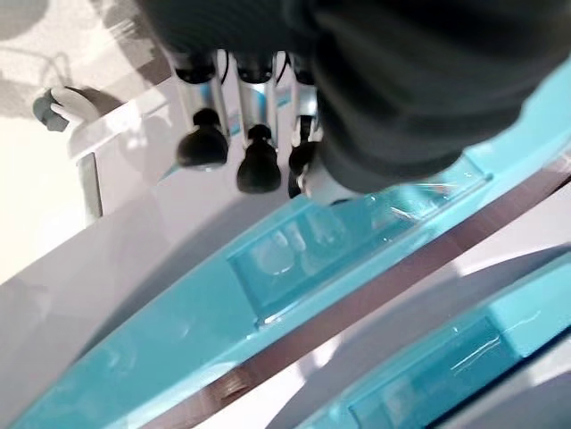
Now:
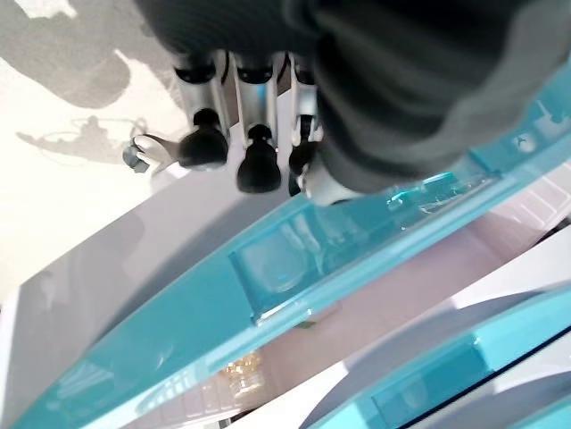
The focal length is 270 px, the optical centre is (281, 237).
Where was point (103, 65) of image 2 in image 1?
out of view
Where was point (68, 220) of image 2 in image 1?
out of view
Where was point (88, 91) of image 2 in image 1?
out of view
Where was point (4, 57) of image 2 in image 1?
out of view
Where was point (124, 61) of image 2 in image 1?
out of view
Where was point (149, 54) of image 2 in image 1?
out of view
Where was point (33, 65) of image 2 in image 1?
out of view
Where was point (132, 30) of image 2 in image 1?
out of view
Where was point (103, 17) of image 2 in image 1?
out of view
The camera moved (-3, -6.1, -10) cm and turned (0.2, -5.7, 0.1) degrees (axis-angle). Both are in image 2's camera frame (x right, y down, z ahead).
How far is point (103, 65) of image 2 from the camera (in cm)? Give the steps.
In image 1: out of view, so can't triangulate
Depth ~ 54.4 cm
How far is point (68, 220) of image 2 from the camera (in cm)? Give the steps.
In image 1: out of view, so can't triangulate
Depth ~ 72.9 cm
